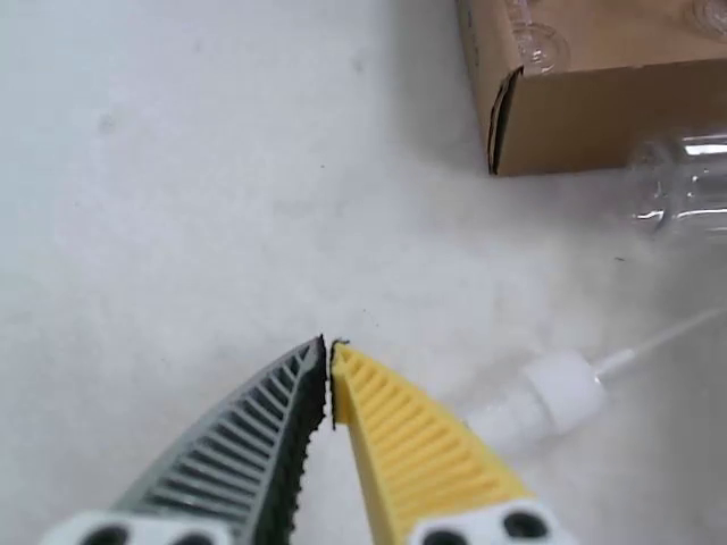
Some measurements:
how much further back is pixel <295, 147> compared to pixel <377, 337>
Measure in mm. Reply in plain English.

About 59 mm further away.

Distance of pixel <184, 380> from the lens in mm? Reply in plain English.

Roughly 184 mm from the viewpoint.

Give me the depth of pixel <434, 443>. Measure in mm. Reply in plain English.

Its depth is about 98 mm.

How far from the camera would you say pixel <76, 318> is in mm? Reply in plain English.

204 mm or so.

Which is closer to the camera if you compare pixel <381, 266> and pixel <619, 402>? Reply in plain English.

Pixel <619, 402> sits closer.

